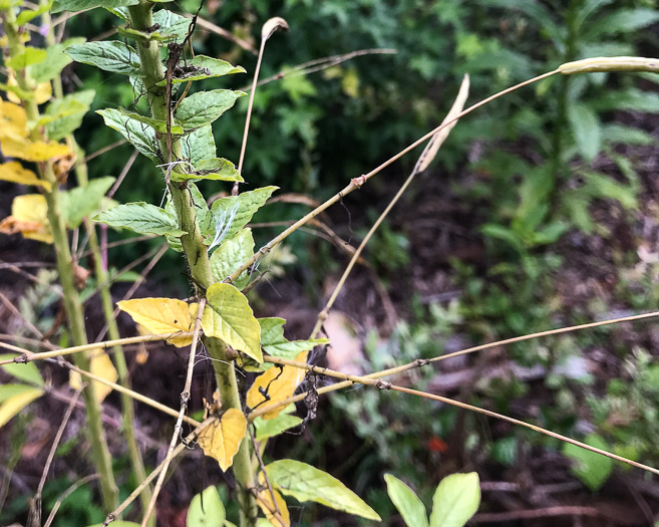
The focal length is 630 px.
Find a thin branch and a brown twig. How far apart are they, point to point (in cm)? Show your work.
Thin branch: pixel (365, 178), depth ≈ 24.3 cm
Brown twig: pixel (182, 414), depth ≈ 20.5 cm
Gap across the image ≈ 10.2 cm
Depth gap = 24.3 − 20.5 = 3.8 cm
Distance = √(gap across the image² + depth gap²) = √(10.2² + 3.8²) = 10.9 cm
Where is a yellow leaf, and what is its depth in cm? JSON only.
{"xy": [162, 316], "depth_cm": 23.9}
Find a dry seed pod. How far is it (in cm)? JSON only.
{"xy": [445, 130], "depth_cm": 27.4}
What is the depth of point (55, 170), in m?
0.365
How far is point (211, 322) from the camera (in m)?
0.228
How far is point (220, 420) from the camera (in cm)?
25.2
